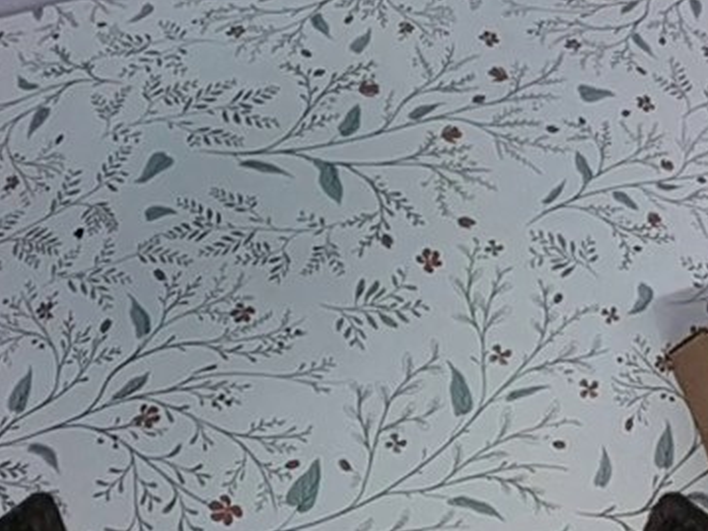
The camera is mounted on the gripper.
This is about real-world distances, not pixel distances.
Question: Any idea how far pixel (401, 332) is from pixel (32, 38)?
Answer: Looks like 41.5 cm.

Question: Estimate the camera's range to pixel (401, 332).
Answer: Somewhere near 42.8 cm.

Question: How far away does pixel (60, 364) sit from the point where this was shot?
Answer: 41.3 cm.

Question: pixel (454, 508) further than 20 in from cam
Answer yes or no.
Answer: No.

